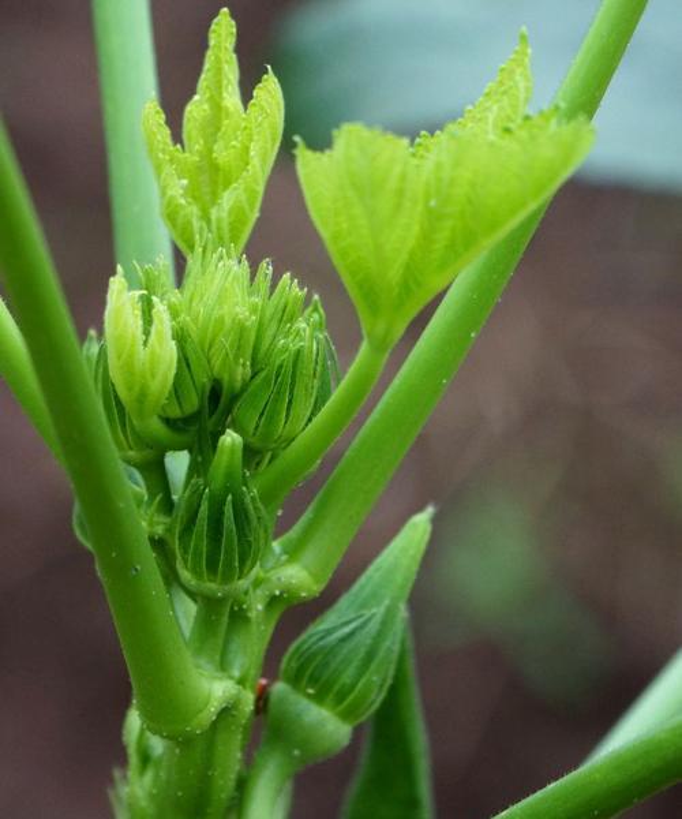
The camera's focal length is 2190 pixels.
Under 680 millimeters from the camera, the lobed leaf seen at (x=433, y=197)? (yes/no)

yes

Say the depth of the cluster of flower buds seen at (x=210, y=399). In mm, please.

317 millimeters

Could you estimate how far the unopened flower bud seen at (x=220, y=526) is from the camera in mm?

307 millimeters

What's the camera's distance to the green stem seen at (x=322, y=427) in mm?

306 millimeters

